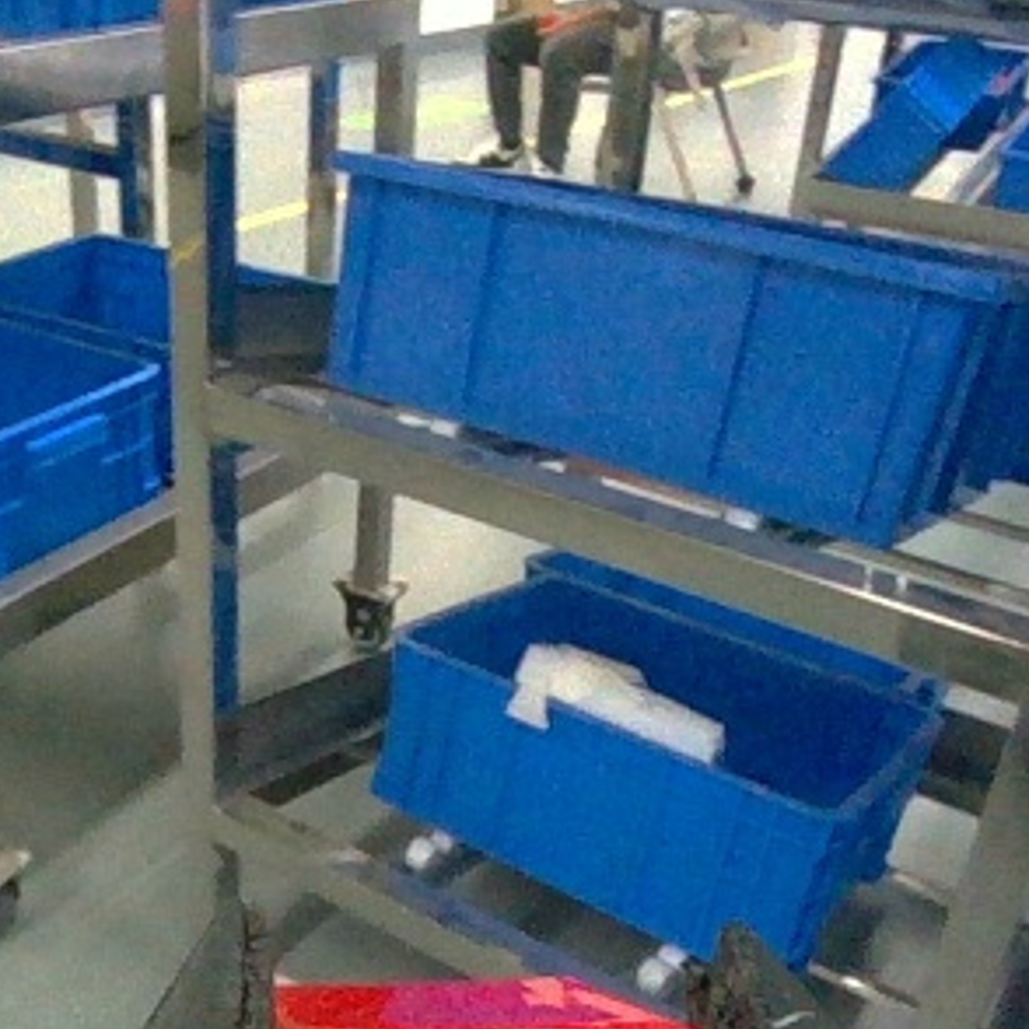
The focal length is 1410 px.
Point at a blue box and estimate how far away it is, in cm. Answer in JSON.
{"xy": [659, 838], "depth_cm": 115.6}
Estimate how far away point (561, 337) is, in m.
0.97
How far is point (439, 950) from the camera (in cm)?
119.3
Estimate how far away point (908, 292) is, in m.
0.82
